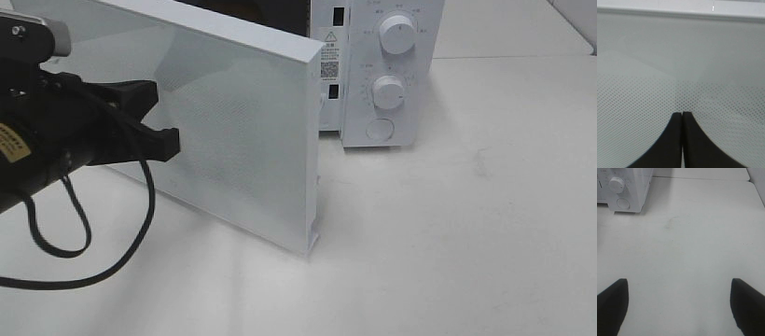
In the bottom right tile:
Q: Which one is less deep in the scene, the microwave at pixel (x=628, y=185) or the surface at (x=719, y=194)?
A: the microwave at pixel (x=628, y=185)
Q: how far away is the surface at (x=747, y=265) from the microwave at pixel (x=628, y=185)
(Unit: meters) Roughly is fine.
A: 0.36 m
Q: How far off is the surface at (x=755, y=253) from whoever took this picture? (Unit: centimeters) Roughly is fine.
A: 46 cm
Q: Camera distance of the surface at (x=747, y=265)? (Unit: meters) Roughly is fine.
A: 0.43 m
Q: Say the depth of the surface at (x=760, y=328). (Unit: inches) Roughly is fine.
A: 3 in
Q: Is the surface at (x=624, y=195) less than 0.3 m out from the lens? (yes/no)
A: no
